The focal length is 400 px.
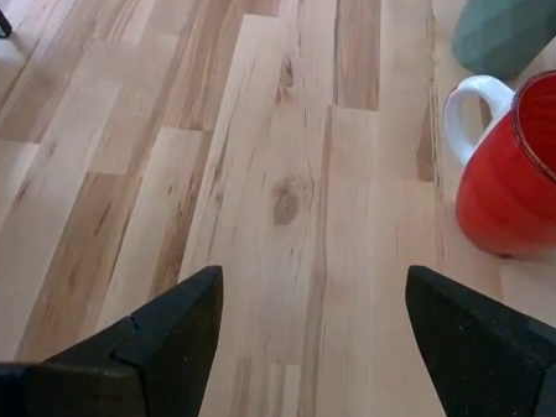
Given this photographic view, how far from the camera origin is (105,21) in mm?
381

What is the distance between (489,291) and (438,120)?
0.15 m

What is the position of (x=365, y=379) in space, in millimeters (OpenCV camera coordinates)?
(54, 106, 245)

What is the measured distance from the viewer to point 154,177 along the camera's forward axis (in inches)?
12.03

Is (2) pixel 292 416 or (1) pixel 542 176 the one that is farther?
(2) pixel 292 416

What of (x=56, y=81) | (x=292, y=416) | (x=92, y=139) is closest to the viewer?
(x=292, y=416)

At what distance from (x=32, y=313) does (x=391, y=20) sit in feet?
1.29

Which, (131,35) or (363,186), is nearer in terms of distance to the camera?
(363,186)

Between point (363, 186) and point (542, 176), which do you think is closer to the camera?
point (542, 176)

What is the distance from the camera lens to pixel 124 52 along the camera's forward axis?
36.3cm

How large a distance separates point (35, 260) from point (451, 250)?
290 millimetres

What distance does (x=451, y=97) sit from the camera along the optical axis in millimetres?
258

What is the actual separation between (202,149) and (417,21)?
0.828ft

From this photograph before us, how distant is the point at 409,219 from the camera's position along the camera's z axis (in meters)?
0.29

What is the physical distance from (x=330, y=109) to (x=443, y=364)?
0.919 ft

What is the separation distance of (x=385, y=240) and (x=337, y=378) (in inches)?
3.96

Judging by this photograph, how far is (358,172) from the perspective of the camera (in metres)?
0.31

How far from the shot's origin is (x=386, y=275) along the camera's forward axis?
0.28 meters

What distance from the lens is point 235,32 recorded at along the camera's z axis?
1.244 feet

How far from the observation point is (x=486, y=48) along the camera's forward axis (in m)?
0.34

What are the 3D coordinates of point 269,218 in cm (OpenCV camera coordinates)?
(-0.6, 0.7, 29.3)

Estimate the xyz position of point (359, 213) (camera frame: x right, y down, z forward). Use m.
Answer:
(0.061, 0.004, 0.297)

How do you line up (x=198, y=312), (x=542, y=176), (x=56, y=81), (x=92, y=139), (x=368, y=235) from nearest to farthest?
(x=198, y=312)
(x=542, y=176)
(x=368, y=235)
(x=92, y=139)
(x=56, y=81)
